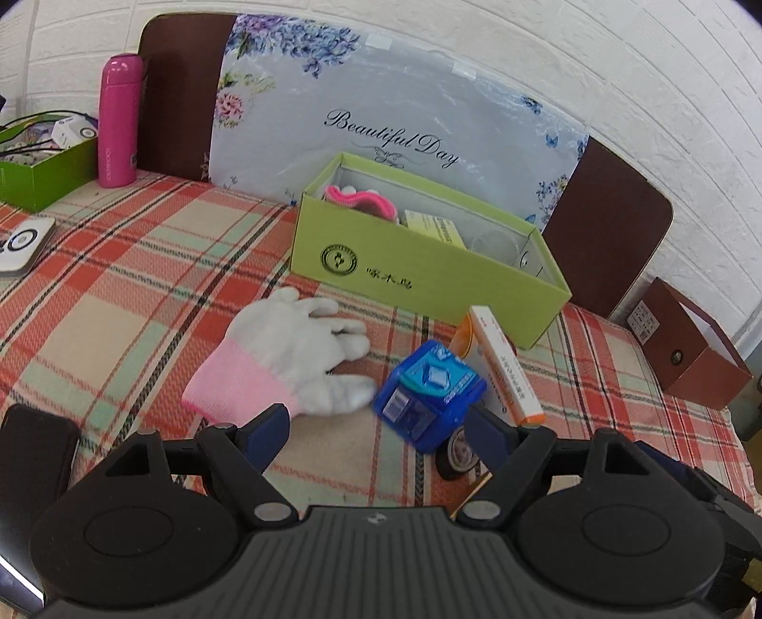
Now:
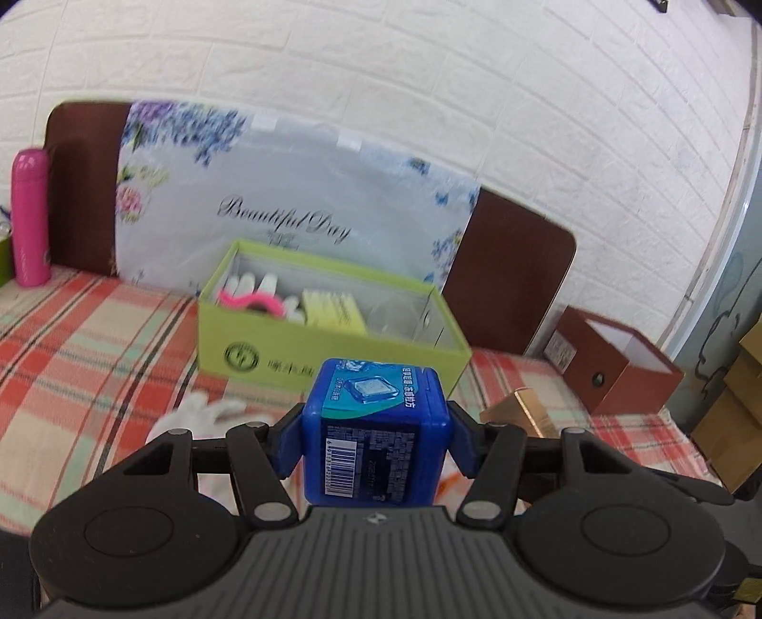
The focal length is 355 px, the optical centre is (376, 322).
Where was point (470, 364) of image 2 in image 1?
[560, 313]
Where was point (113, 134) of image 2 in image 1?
[215, 43]
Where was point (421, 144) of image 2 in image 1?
[534, 85]
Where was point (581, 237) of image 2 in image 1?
[677, 210]
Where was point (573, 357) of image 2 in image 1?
[655, 330]
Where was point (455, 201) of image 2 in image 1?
[564, 146]
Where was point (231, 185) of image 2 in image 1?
[341, 98]
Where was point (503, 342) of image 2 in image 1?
[591, 300]
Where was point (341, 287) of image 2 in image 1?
[444, 213]
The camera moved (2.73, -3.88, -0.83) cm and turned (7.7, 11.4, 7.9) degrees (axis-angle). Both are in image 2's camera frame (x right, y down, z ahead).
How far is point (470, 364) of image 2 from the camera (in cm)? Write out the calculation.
Match in image 1: (560, 313)
Lens distortion: too large to triangulate
Depth by eye ≈ 51.2 cm
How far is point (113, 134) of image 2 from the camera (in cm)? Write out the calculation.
Match in image 1: (215, 43)
Lens distortion: too large to triangulate
Depth by eye ≈ 31.8 cm
